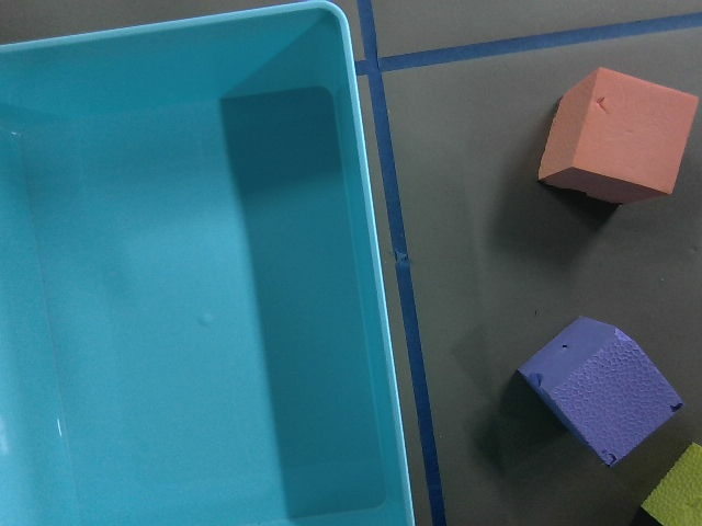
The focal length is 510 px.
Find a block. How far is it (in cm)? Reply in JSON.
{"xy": [620, 128], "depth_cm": 30.2}
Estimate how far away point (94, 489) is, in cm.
36.3
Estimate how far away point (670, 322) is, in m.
0.36
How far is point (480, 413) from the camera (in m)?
0.36
